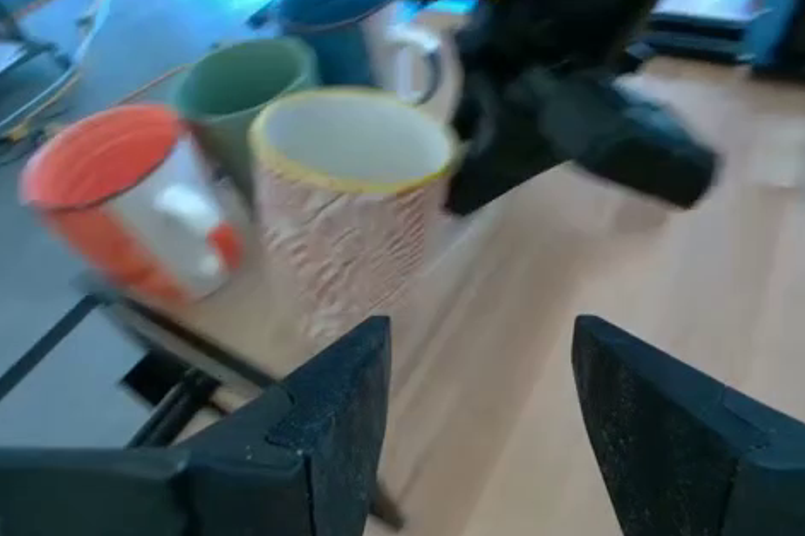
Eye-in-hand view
1. I'm trying to tell which is farther from the camera, the orange mug located at 88,164 or the cream-white patterned mug located at 373,202. Reply in plain English.
The orange mug, by depth.
2. Jaw opening for the orange mug located at 88,164, in inches? A rough figure will do. Reply in plain English.
Probably around 3 in.
3. Compute the real length of the orange mug located at 88,164. [inches] A rough figure will do. Reply in plain English.
I'd guess 5 in.
4. What distance is there between the cream-white patterned mug located at 373,202 and the green mug located at 255,70, in inches? A rough figure will do. Reply in plain English.
roughly 9 in
5. the green mug located at 255,70 vs the handle located at 182,205, which is further away
Reply in plain English.
Looks like the green mug.
